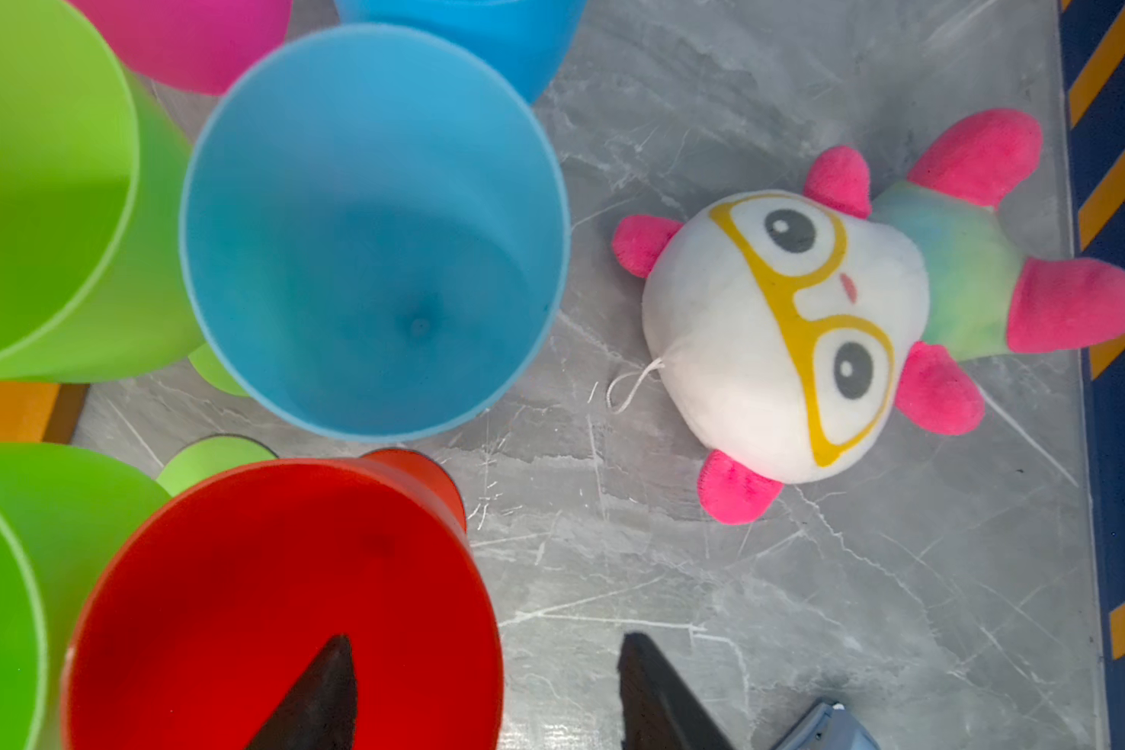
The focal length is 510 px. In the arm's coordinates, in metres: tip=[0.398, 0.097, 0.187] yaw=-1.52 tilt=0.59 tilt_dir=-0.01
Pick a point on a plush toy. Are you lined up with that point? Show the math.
Plush toy: at (817, 303)
Where the gripper would land: (469, 513)
Error right in the picture ~ 0.137 m
Error up in the picture ~ 0.085 m
Picture right, in the arm's axes = (cos(yaw), sin(yaw)) = (cos(-1.52), sin(-1.52)) = (0.051, -0.999)
Picture up, in the arm's axes = (-sin(yaw), cos(yaw)) = (0.999, 0.051)
Move = error right * picture right + error up * picture up = 0.137 * (0.051, -0.999) + 0.085 * (0.999, 0.051) = (0.092, -0.133) m
Target = tip + move = (0.398, 0.097) + (0.092, -0.133) = (0.490, -0.036) m
Length of the move = sqrt(0.092**2 + (-0.133)**2) = 0.162 m
Lined up (within 0.02 m)? 0.162 >= 0.02, so no
